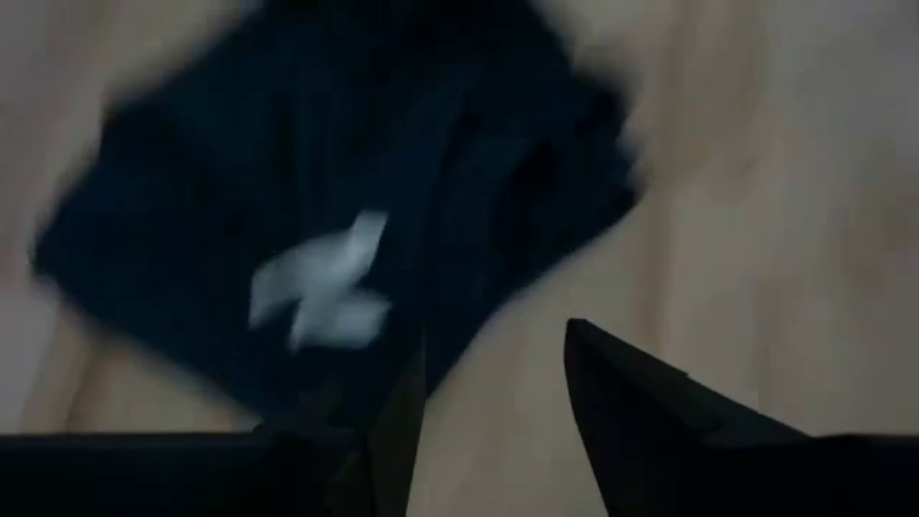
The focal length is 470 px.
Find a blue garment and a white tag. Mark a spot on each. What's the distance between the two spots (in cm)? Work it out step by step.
Blue garment: at (407, 109), depth: about 19.9 cm
White tag: at (310, 277), depth: about 17.9 cm
Gap in the image plane: about 7.9 cm
Depth gap = 19.9 - 17.9 = 2.0 cm
Distance = sqrt(gap in the image plane^2 + depth gap^2) = sqrt(7.9^2 + 2.0^2) = 8.1 cm
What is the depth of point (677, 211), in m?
0.214
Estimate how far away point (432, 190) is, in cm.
19.2
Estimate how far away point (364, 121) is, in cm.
19.5
